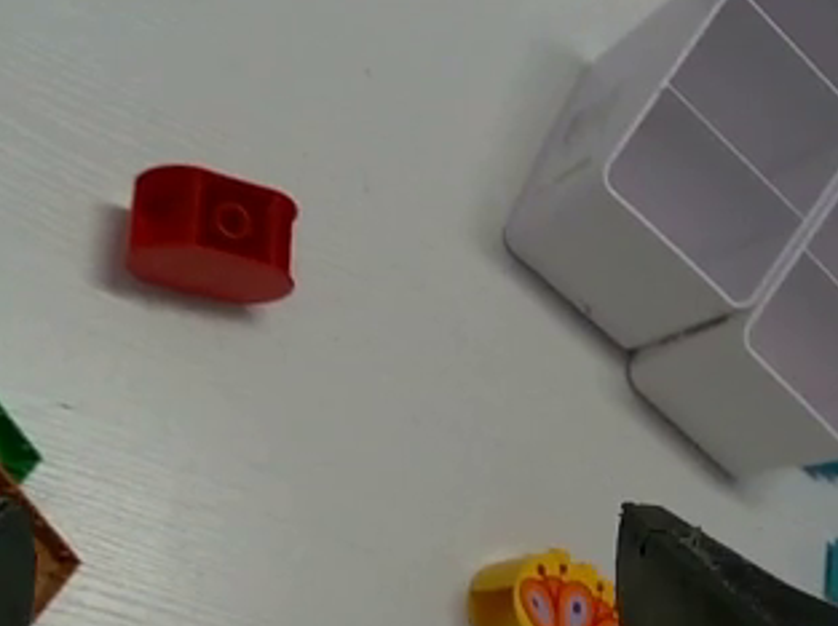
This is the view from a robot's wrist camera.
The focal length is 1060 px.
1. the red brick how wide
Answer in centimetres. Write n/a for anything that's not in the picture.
~5.9 cm.
